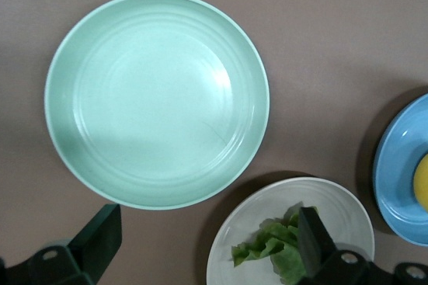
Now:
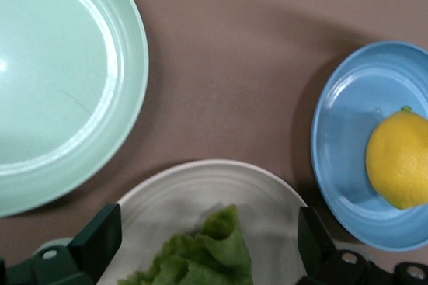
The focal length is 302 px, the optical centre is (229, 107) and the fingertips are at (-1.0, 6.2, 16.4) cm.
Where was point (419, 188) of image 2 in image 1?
out of view
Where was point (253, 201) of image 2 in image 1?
[325, 202]
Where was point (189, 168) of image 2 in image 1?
[287, 182]
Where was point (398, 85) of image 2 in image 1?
out of view
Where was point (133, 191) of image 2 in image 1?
[251, 196]
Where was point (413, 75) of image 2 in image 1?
out of view
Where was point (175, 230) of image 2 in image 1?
[269, 217]
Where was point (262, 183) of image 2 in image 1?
[335, 192]
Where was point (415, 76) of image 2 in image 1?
out of view
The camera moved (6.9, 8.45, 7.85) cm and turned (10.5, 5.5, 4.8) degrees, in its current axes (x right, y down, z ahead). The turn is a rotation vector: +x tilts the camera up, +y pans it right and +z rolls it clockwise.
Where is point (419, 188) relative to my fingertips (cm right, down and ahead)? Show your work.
In image 1: out of view, so can't triangulate
Depth ≈ 24.2 cm
Right of the camera ≈ 15.4 cm
Down from the camera ≈ 6.6 cm
From the fingertips = (right, down, depth) - fingertips = (15.4, 6.6, 24.2) - (-1.0, 6.2, 16.4) = (16.4, 0.4, 7.8) cm
Between the fingers? no
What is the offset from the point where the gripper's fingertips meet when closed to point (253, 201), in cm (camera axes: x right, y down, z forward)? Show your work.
In image 1: (325, 202)
Lens distortion: small
With the camera's turn undone = (325, 202) rotated by (-10.5, -5.5, -4.8) degrees = (310, 256)
Disparity in x = 310 - 253 = 57 px
Pixels from centre = 310 - 229 = 81 px
Depth = (focal length × move right - pixels from centre × move ahead) / disparity = (302 × 6.9 - 81 × 7.85) / 57 = (2083.8 - 635.85) / 57 = 1447.95 / 57 = 25.4 cm
Right of the camera = (x - centre x) × depth / focal length = (253 - 229) × 25.4 / 302 = 2.0 cm
Down from the camera = (y - centre y) × depth / focal length = (201 - 107) × 25.4 / 302 = 7.9 cm
From the fingertips = (right, down, depth) - fingertips = (2.0, 7.9, 25.4) - (-1.0, 6.2, 16.4) = (3.0, 1.7, 9.0) cm
Between the fingers? no
